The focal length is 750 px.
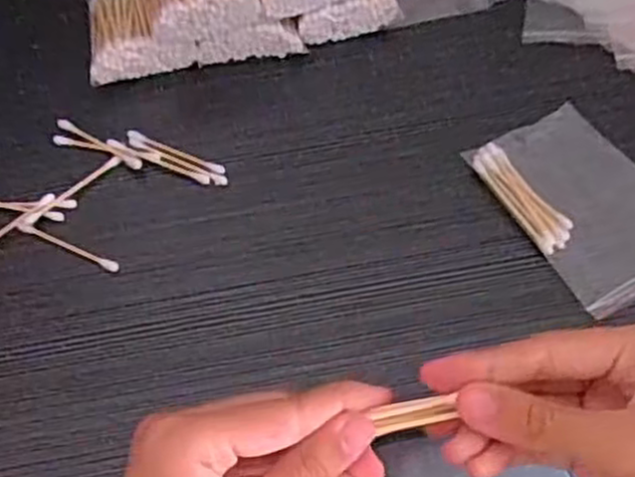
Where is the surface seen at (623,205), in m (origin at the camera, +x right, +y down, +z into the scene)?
(0.166, -0.017, 0.414)

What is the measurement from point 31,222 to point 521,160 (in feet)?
0.93

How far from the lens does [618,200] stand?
416mm

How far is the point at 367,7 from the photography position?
0.49 m

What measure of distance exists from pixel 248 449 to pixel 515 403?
93mm

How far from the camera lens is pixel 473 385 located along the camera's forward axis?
261mm

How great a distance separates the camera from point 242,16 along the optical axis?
1.540 feet

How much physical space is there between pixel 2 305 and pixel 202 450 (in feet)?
0.89

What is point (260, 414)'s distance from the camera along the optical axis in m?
0.25

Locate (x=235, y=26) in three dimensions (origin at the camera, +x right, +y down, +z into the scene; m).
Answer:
(-0.051, -0.130, 0.474)

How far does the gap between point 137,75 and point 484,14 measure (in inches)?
9.07

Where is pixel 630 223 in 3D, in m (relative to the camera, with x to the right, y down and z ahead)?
(0.168, -0.007, 0.408)

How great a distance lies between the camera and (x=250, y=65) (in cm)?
50.4

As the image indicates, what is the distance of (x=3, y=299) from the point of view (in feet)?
1.49

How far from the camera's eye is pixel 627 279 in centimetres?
39.0

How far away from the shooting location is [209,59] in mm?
488
